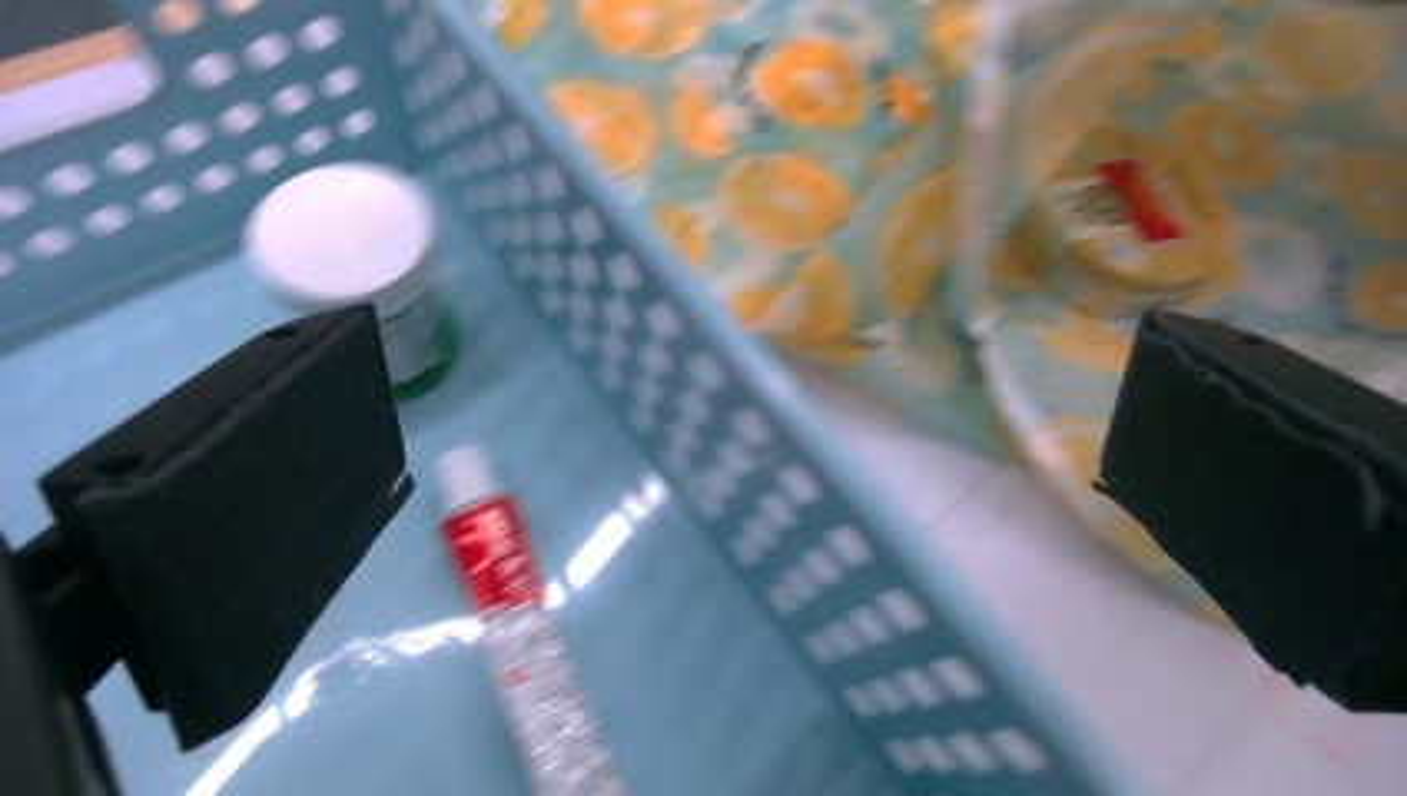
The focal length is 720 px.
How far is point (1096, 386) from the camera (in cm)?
20.0
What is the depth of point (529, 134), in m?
0.164
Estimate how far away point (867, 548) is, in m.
0.132
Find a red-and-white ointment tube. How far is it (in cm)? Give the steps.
Location: (569, 764)
Edge pixels: (485, 642), (554, 616)
Size in the image = √((554 − 485)² + (642 − 616)²) = 74 px
Physical size ≈ 1.7 cm
Depth = focal length × physical size / size in the image = 720 × 1.7 / 74 = 16.5 cm
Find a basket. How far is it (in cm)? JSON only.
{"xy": [798, 664], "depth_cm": 19.1}
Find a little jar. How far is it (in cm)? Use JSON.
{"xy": [340, 230], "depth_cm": 16.9}
